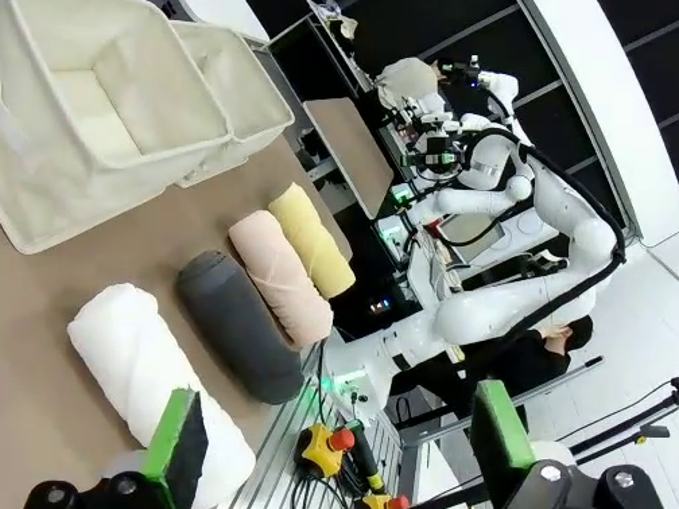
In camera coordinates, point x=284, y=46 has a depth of 3.94 m.
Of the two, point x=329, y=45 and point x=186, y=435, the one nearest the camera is point x=186, y=435.
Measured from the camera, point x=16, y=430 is 0.30 m away.
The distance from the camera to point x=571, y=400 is 2.95 m.
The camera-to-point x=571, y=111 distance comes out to 4.09 m.
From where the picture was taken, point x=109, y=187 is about 0.39 m away.
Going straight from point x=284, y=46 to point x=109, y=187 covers 3.97 m.
